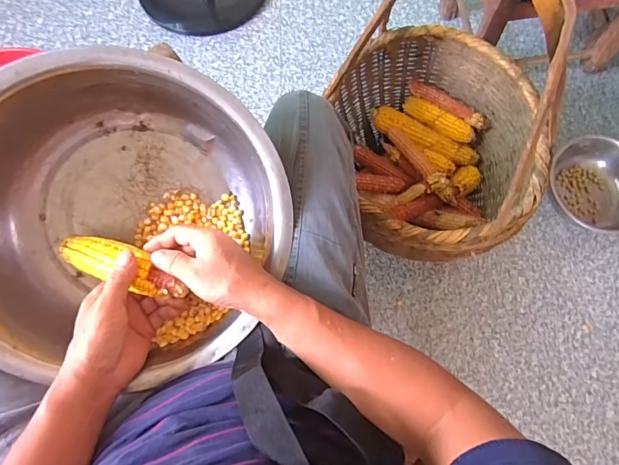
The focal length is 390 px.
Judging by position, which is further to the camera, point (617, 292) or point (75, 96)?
point (617, 292)

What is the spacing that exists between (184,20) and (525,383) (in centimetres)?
130.1

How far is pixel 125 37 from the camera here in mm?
1084

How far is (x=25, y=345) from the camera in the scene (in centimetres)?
43.6

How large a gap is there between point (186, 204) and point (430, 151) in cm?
51.2

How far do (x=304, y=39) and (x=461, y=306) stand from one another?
0.783 metres

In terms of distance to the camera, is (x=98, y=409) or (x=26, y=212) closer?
(x=98, y=409)

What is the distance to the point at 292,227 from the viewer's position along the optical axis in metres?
0.451

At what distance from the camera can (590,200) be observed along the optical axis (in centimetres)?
85.3

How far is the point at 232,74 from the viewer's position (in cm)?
102.3

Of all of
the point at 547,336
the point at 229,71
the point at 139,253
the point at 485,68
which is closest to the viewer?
the point at 139,253

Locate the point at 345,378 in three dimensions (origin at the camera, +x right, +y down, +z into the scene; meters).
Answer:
(0.037, 0.138, 0.386)

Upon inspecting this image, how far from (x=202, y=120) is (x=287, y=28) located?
70.1 cm

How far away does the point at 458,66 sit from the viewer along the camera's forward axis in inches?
28.87

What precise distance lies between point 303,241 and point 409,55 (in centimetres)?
50.5

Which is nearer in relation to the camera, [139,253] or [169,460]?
[169,460]

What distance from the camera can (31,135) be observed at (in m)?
0.459

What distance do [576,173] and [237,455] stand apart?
929 millimetres

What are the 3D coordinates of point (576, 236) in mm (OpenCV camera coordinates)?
(605, 9, 843)

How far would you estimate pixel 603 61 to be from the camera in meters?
0.881

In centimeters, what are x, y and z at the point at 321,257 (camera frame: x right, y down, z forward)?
(1.5, 2.6, 44.5)

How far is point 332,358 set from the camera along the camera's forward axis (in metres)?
0.389

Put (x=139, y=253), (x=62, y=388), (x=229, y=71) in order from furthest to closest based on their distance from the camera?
(x=229, y=71), (x=139, y=253), (x=62, y=388)
